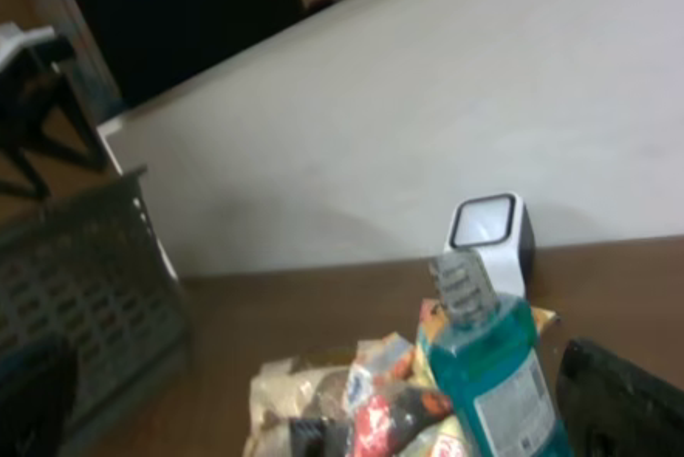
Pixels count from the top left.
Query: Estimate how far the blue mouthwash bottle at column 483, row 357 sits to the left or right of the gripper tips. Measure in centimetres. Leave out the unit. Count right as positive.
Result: +9.8
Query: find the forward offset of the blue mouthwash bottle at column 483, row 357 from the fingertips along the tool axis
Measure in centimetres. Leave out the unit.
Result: 15.4
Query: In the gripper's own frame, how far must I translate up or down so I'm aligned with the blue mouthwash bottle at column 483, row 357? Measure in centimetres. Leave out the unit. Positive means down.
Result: +14.8
